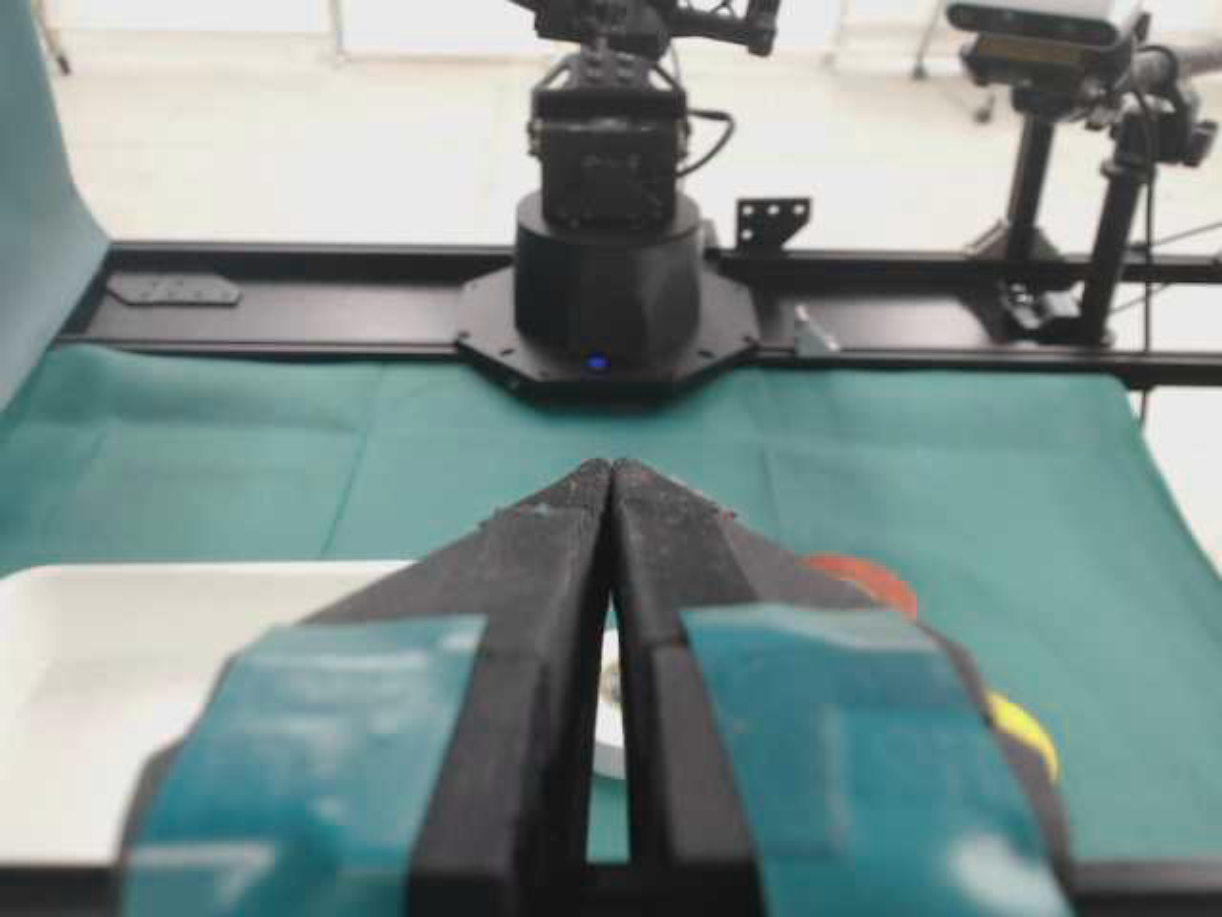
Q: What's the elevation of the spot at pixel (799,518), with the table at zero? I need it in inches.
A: About 0.0 inches
